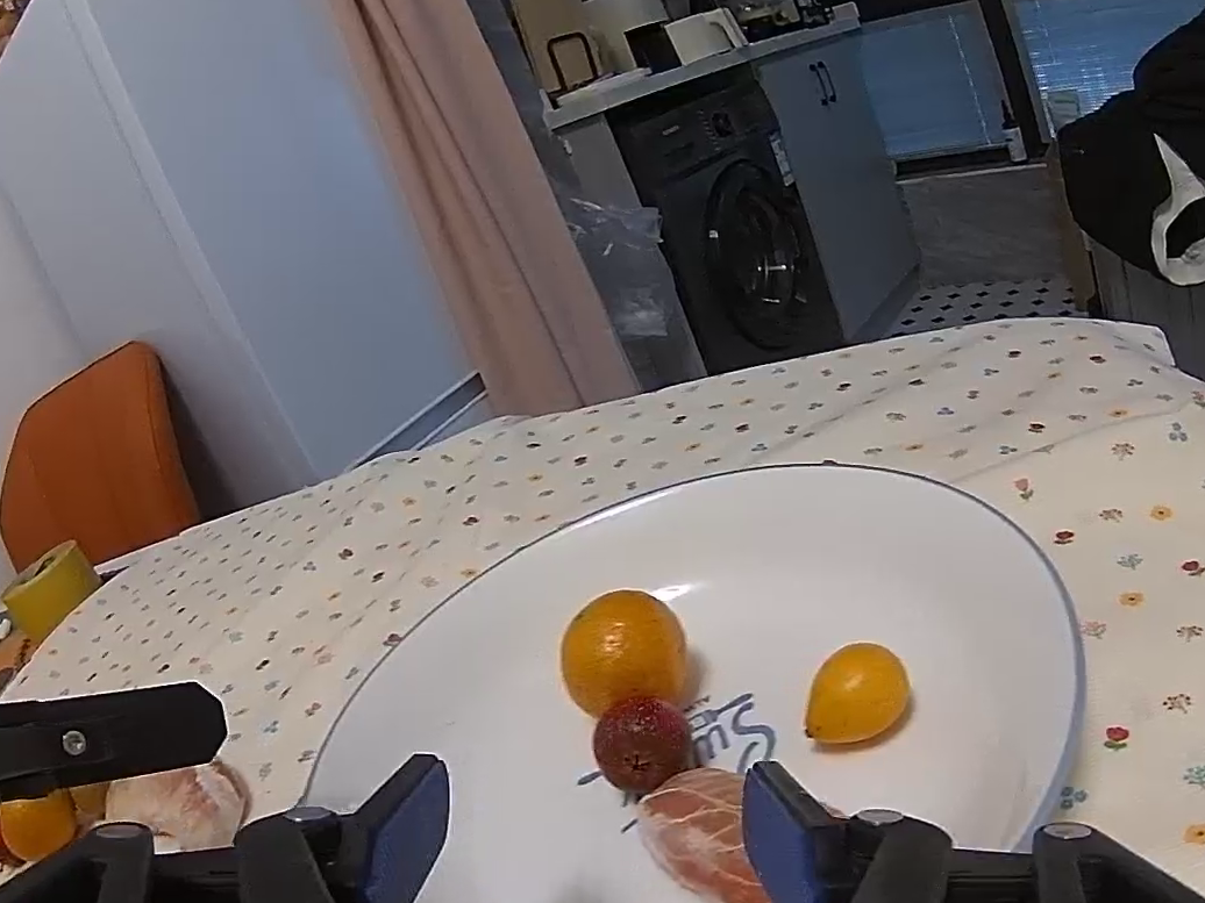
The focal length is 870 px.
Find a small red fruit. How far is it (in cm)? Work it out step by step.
Location: (640, 740)
Opposite edges: (599, 768), (684, 719)
Apparent size = sqrt((684 - 599)^2 + (768 - 719)^2) = 98 px
Real size ≈ 2.5 cm
Depth = focal length * real size / apparent size = 870 * 2.5 / 98 = 22.2 cm
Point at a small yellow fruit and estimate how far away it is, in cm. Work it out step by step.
Location: (855, 692)
Opposite edges: (857, 643), (857, 747)
Apparent size = 747 - 643 = 104 px
Real size ≈ 2.6 cm
Depth = focal length * real size / apparent size = 870 * 2.6 / 104 = 21.8 cm
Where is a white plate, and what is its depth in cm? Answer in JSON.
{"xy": [917, 570], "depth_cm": 23.5}
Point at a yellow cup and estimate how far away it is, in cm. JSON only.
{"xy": [47, 587], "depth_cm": 56.7}
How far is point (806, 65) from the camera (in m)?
1.980
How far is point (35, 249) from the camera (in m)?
1.179
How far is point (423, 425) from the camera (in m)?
1.226
